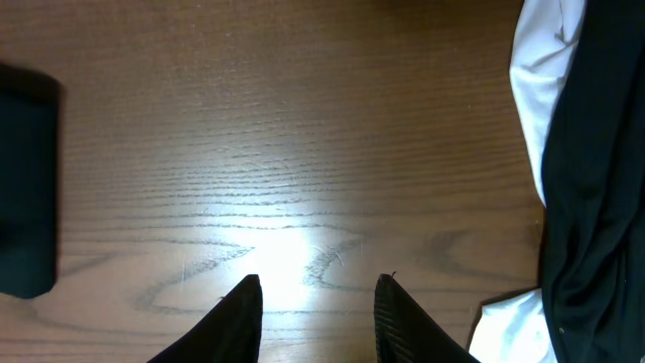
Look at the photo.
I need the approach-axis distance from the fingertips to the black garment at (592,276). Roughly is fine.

About 12cm.

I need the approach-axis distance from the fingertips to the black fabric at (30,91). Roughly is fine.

About 14cm.

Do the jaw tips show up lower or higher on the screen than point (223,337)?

Higher.

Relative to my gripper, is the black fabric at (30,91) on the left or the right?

Left.

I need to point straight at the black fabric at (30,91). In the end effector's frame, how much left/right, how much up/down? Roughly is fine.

19cm to the left, then 4cm up.

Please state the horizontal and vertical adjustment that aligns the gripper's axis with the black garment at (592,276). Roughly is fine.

20cm to the right, then 10cm down.

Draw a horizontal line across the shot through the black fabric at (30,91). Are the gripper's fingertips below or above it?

Below.

